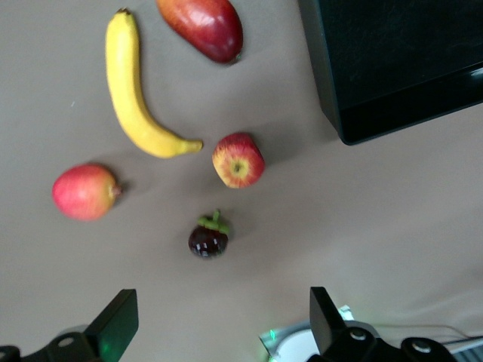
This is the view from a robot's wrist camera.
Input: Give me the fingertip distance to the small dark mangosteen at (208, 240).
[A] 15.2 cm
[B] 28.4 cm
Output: B
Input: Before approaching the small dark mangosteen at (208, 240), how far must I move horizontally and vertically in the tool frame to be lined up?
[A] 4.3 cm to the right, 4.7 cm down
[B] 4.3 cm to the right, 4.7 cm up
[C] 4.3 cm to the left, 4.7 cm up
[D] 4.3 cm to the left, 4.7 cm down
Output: D
